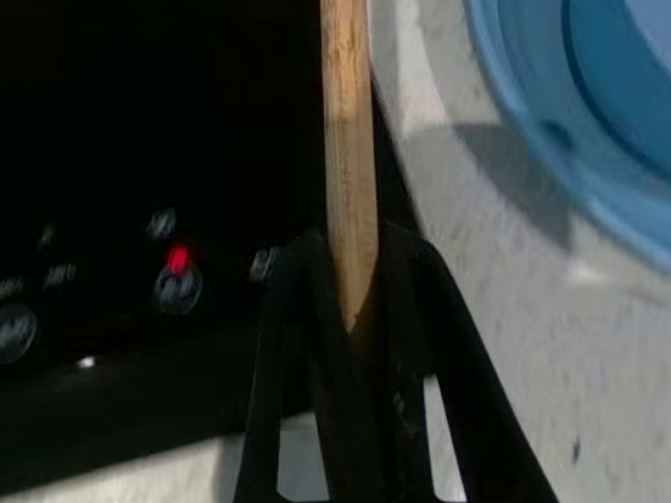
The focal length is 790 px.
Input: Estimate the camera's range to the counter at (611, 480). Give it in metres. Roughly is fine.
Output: I'd say 0.21 metres.
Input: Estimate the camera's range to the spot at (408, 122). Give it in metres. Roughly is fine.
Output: I'd say 0.23 metres.
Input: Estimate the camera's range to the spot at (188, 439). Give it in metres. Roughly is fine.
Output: I'd say 0.20 metres.
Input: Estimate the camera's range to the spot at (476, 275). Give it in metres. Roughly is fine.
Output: I'd say 0.22 metres.
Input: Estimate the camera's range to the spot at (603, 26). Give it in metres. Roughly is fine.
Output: I'd say 0.21 metres.
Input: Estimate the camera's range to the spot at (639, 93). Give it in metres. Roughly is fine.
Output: I'd say 0.21 metres.
